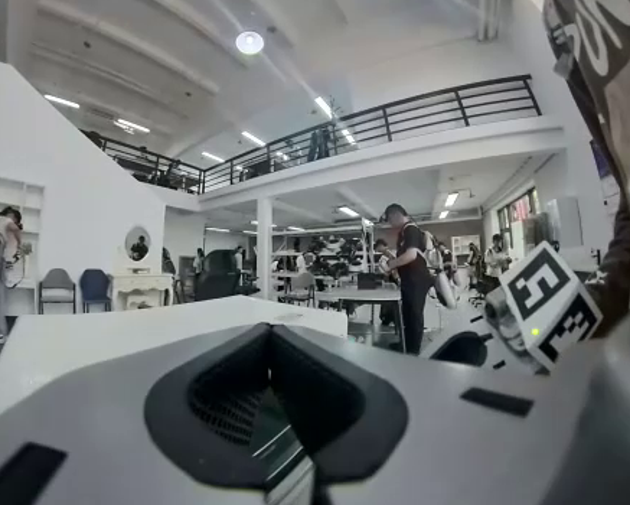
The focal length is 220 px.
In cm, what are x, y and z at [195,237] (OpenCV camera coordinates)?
(-366.0, -40.2, 602.6)

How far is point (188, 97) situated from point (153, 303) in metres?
5.819

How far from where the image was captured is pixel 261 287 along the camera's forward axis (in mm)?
4354

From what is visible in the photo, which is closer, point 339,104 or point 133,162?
point 133,162

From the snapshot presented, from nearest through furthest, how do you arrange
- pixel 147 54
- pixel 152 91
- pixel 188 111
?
pixel 147 54 < pixel 152 91 < pixel 188 111

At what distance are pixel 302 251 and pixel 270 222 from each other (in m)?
0.906

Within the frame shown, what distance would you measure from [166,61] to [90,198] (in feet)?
13.424

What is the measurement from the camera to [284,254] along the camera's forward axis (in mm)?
4485

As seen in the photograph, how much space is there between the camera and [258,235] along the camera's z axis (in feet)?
14.495

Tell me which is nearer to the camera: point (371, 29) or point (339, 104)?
point (371, 29)

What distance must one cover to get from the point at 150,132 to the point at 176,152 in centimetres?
123.3

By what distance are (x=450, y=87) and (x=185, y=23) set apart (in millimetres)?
5566

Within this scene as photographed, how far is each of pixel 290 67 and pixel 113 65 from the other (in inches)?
186.10

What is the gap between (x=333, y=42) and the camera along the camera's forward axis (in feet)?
11.897

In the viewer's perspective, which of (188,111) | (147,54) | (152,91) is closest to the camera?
(147,54)

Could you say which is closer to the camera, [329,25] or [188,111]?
[329,25]

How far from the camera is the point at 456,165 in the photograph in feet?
10.008

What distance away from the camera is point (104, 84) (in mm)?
3083

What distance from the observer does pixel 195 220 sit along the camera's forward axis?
6024 mm

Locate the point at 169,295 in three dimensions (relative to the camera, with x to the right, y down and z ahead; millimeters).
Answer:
(-2423, 806, 3179)

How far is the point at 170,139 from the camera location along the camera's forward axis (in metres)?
6.033

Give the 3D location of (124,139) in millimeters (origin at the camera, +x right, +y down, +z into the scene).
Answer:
(-6680, -3971, 5199)

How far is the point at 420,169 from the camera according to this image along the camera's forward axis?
319.0 centimetres
